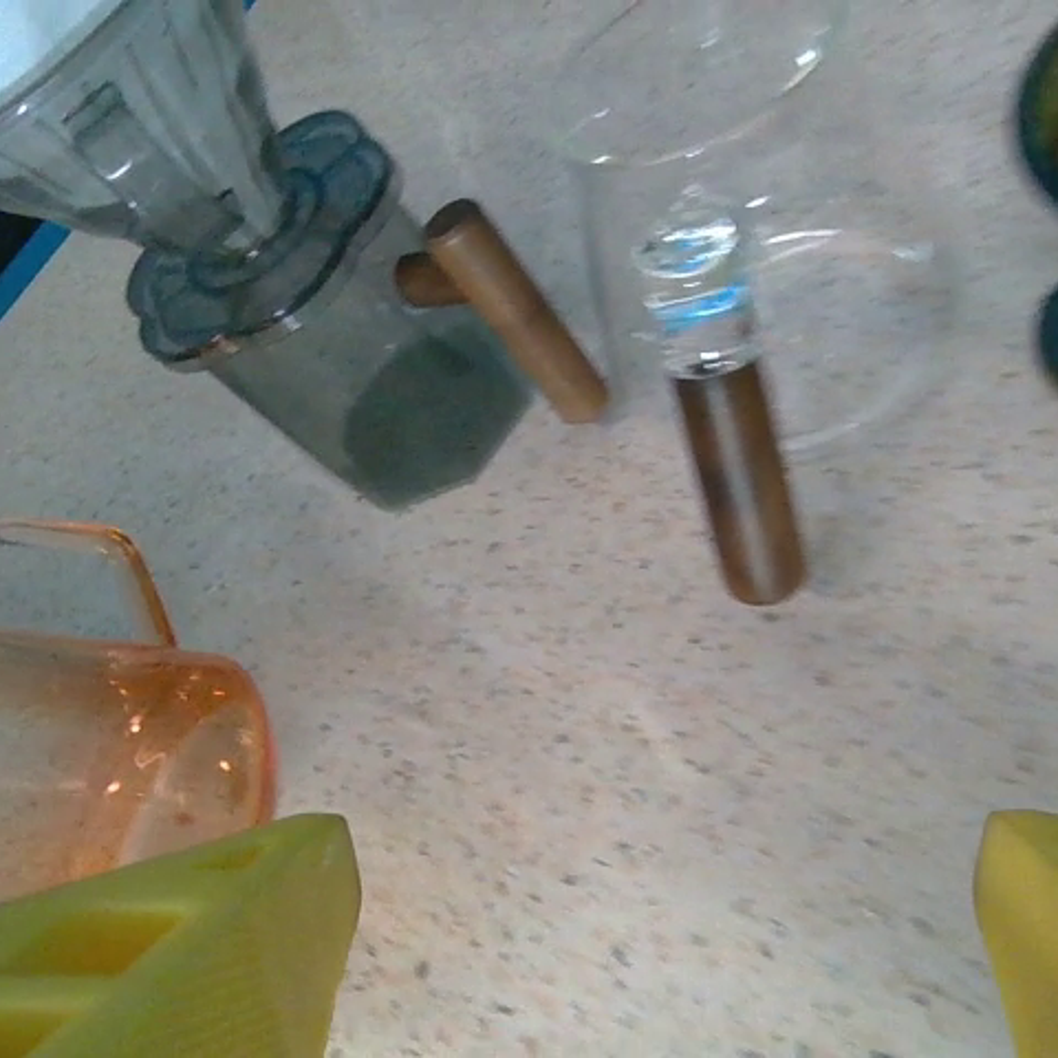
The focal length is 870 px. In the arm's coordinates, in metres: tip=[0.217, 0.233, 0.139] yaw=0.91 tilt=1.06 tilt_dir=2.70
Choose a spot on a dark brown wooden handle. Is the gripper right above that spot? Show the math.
Dark brown wooden handle: pixel (737, 486)
Where the gripper would land: (873, 967)
Error right in the picture ≈ -0.007 m
Error up in the picture ≈ 0.093 m
Picture right, in the arm's axes = (cos(yaw), sin(yaw)) = (cos(0.91), sin(0.91)) = (0.614, 0.790)
Picture up, in the arm's axes = (-sin(yaw), cos(yaw)) = (-0.790, 0.614)
Move = error right · picture right + error up · picture up = -0.007 · (0.614, 0.790) + 0.093 · (-0.790, 0.614) = (-0.078, 0.052) m
Target = tip + move = (0.217, 0.233) + (-0.078, 0.052) = (0.139, 0.285) m
Distance to move = √((-0.078)² + 0.052²) = 0.094 m
Lined up (within 0.02 m)? 0.094 ≥ 0.02, so no
